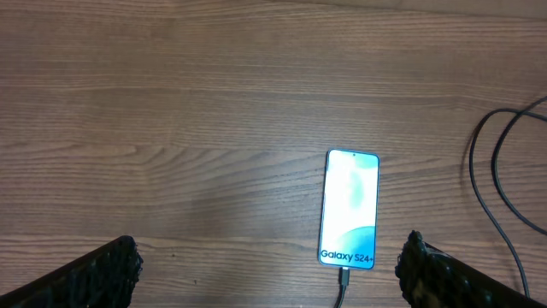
Counting only the direction the gripper points, the phone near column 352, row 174 is ahead of the jaw tips by 0.27 m.
The lateral correction needed for the phone is to the right.
